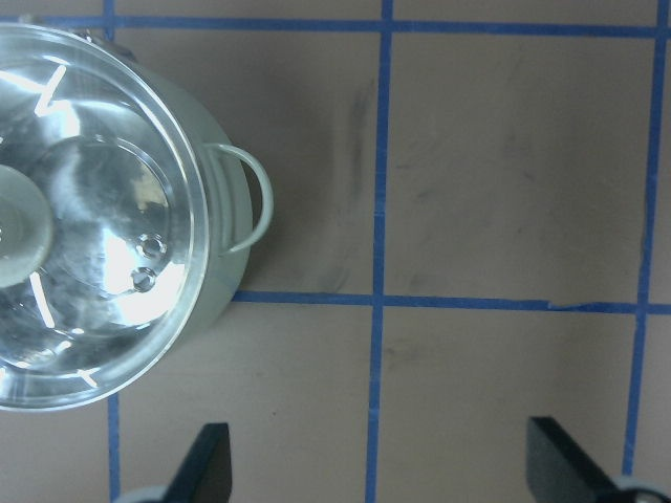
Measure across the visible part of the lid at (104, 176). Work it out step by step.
Real size ≈ 21.8 cm
Edges: (104, 50), (104, 395)
Size in the image = 395 - 50 = 345 px
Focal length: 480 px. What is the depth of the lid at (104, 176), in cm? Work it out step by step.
Distance = focal length · real size / size in the image = 480 · 21.8 / 345 = 30.3 cm
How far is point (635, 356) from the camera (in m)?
0.44
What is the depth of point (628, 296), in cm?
43.1
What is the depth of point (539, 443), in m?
0.14
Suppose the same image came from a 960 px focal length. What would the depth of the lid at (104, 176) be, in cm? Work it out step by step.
Distance = focal length · real size / size in the image = 960 · 21.8 / 345 = 60.7 cm
